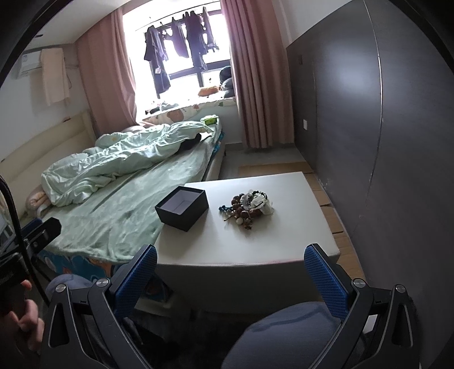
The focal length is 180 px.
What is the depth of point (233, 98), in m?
1.709
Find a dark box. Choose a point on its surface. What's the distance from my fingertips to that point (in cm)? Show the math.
Where the fingertips would meet: pixel (230, 243), depth ~ 12.9 cm
Dark box: pixel (182, 201), depth ~ 49.8 cm
Forward = object depth - fingertip depth = 49.8 - 12.9 = 36.9 cm
Right of the fingertips ~ -13.9 cm
Down from the fingertips ~ -1.9 cm
Straight-line distance = sqrt(forward**2 + right**2 + down**2) = sqrt(36.9**2 + (-13.9)**2 + (-1.9)**2) = 39.5 cm
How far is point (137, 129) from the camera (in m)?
1.645
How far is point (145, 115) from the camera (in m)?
2.186
